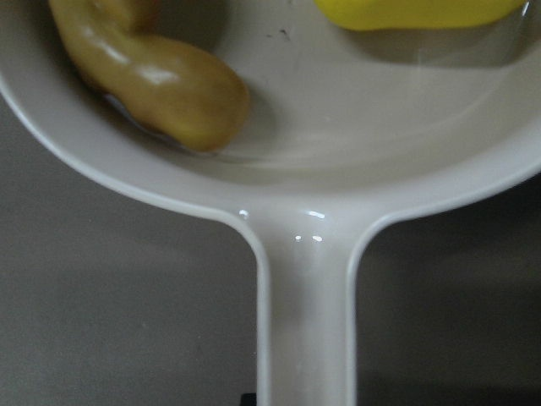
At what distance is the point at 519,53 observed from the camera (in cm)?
16.2

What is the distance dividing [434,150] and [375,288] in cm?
7.6

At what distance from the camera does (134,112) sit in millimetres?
144

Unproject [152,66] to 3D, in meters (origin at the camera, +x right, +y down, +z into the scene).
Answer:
(-0.041, -0.048, 0.136)

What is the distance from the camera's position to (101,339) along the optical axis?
212 mm

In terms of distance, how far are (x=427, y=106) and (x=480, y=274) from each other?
3.55 inches

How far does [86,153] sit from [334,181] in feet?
0.298

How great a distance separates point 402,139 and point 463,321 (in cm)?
10.4

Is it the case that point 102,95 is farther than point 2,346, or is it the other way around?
point 2,346

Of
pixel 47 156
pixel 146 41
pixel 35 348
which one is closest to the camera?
pixel 146 41

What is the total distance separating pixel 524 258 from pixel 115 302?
209 millimetres

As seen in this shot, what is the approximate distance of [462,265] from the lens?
195mm

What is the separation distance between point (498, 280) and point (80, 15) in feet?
0.705

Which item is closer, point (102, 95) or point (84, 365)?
point (102, 95)

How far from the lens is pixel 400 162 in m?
0.161

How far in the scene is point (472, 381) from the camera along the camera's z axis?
0.208 meters

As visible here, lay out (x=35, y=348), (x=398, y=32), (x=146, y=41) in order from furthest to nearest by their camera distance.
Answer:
(x=35, y=348), (x=398, y=32), (x=146, y=41)

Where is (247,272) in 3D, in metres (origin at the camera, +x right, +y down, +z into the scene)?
(-0.012, 0.034, 0.200)

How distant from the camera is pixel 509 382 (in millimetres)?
208

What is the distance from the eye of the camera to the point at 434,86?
16.4 centimetres

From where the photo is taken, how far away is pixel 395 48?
16.1 cm

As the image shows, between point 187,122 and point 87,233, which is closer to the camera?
point 187,122

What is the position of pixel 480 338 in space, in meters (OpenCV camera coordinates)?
(0.109, 0.069, 0.203)
